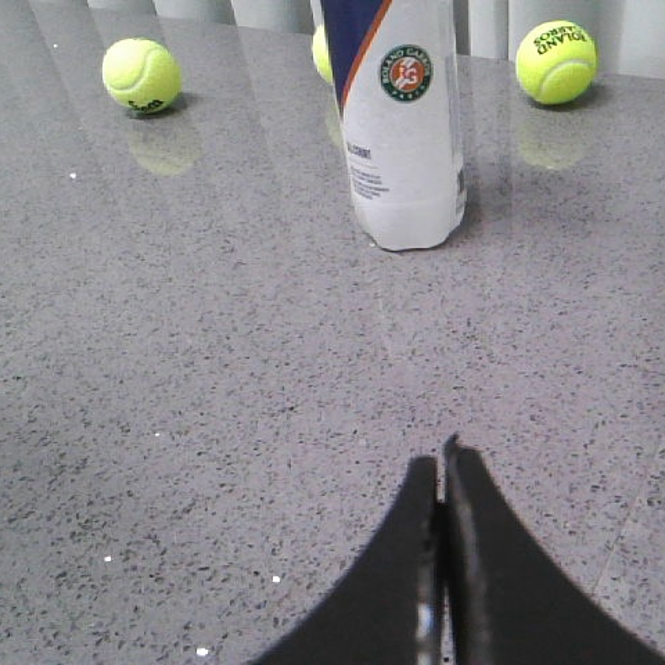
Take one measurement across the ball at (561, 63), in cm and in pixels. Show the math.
Actual size ~ 6.8 cm
Endpoints: (516, 63), (597, 63)
Size in pixels = 597 - 516 = 81 px
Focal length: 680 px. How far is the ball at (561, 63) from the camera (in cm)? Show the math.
Distance = focal length * actual size / size in pixels = 680 * 6.8 / 81 = 57.1 cm
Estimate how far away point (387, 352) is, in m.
0.365
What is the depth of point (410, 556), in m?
0.081
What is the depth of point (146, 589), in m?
0.268
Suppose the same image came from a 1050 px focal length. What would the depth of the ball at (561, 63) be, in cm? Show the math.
Distance = focal length * actual size / size in pixels = 1050 * 6.8 / 81 = 88.1 cm
